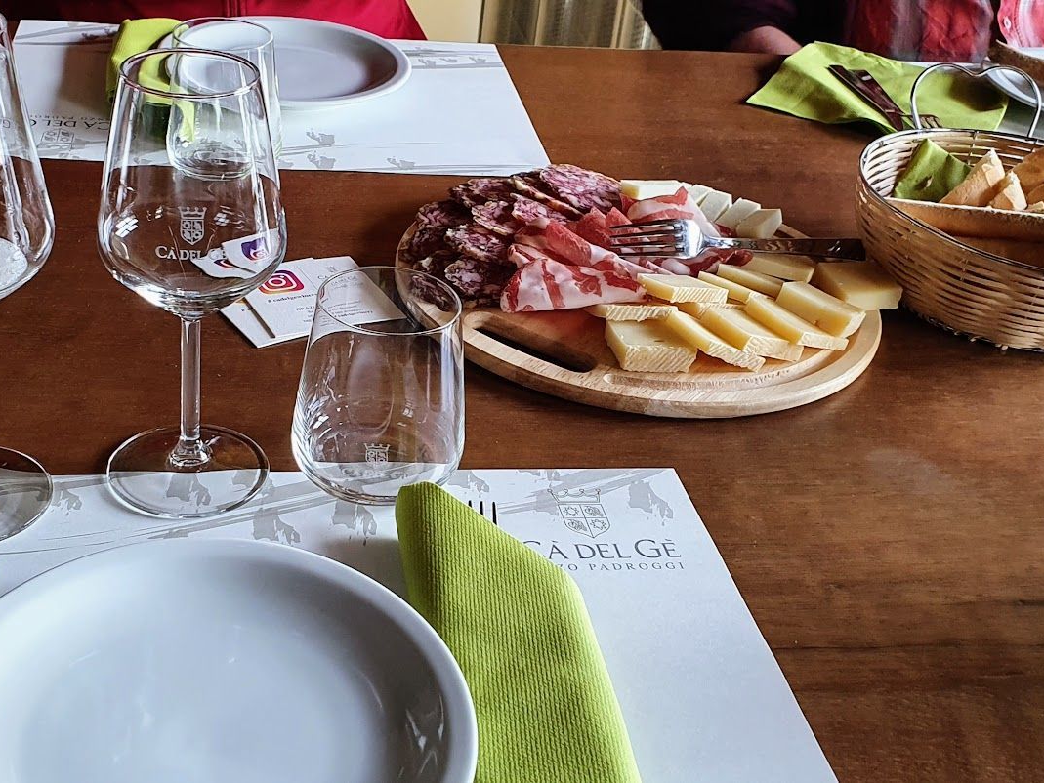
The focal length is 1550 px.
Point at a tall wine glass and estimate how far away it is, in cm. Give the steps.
Pixel: (189, 253)
Edges: (183, 517), (189, 49)
Span in the image = sqrt((189 - 183)^2 + (517 - 49)^2) = 468 px
True span ≈ 21.2 cm
Depth = focal length * true span / span in the image = 1550 * 21.2 / 468 = 70.2 cm
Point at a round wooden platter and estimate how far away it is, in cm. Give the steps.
Pixel: (653, 393)
Edges: (399, 262), (851, 383)
Span in the image = sqrt((851 - 399)^2 + (383 - 262)^2) = 468 px
True span ≈ 25.8 cm
Depth = focal length * true span / span in the image = 1550 * 25.8 / 468 = 85.4 cm
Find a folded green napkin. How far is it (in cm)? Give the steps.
Pixel: (895, 79)
Edges: (759, 88), (1006, 104)
Span in the image = sqrt((1006 - 759)^2 + (104 - 88)^2) = 248 px
True span ≈ 20.2 cm
Depth = focal length * true span / span in the image = 1550 * 20.2 / 248 = 126.2 cm
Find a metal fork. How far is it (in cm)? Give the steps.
Pixel: (696, 242)
Edges: (610, 236), (862, 251)
Span in the image = sqrt((862 - 610)^2 + (251 - 236)^2) = 252 px
True span ≈ 15.2 cm
Depth = focal length * true span / span in the image = 1550 * 15.2 / 252 = 93.5 cm
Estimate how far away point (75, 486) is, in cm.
75.4
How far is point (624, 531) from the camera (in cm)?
74.9
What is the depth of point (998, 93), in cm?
125.5
